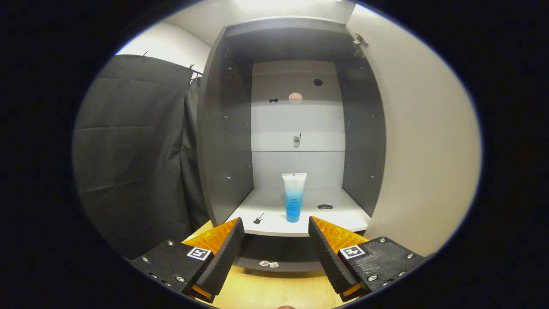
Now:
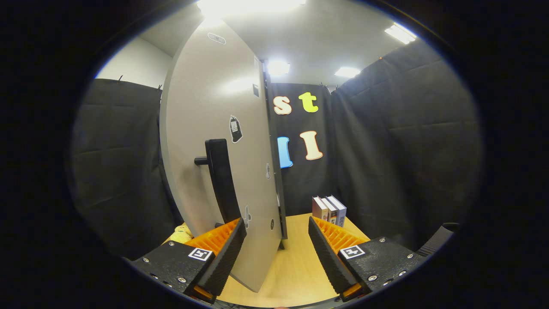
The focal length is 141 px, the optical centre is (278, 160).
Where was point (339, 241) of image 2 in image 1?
on the gripper
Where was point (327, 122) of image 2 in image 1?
hidden
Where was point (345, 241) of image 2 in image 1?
on the gripper
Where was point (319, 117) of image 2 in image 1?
hidden
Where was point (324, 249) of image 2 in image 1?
on the gripper
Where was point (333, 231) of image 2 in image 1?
on the gripper
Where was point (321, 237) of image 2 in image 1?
on the gripper
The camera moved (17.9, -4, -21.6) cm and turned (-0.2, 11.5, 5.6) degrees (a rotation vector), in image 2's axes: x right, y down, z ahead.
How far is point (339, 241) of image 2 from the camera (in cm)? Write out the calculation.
In image 1: it moves with the camera, so can't triangulate
Estimated depth: about 8.9 cm
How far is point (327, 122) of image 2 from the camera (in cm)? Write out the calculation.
In image 1: hidden, so can't triangulate
Estimated depth: about 135.2 cm
